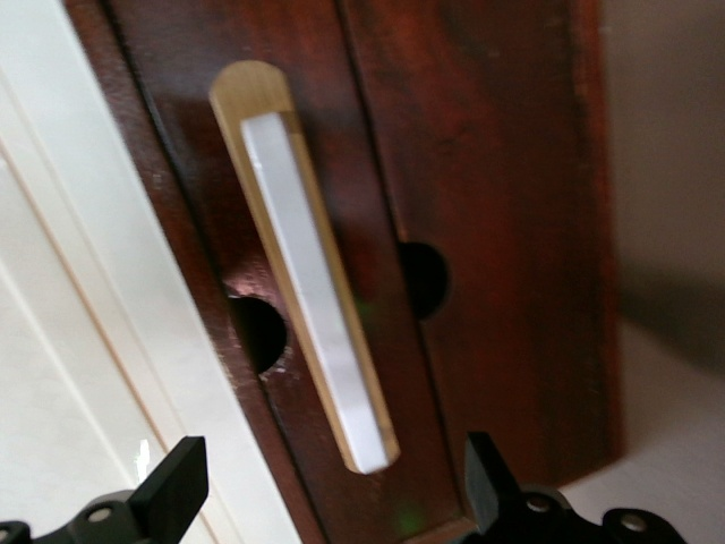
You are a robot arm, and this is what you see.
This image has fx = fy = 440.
Relative to where the jaws point in the wrist view, the white loop handle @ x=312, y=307 is 3.9 cm up.
From the viewpoint of this photo, the white loop handle is 17.2 cm away.
Centering the tool tip on the white loop handle calls for a sideways translation of 0.9 cm left.
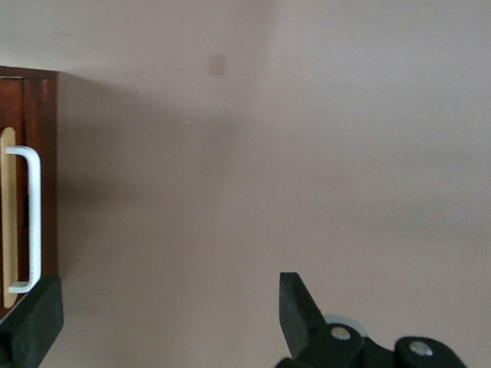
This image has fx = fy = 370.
From the viewpoint of this photo, the handle @ x=32, y=220 is 41.1 cm away.
Centering the tool tip on the handle @ x=32, y=220 calls for a sideways translation of 16.8 cm left.
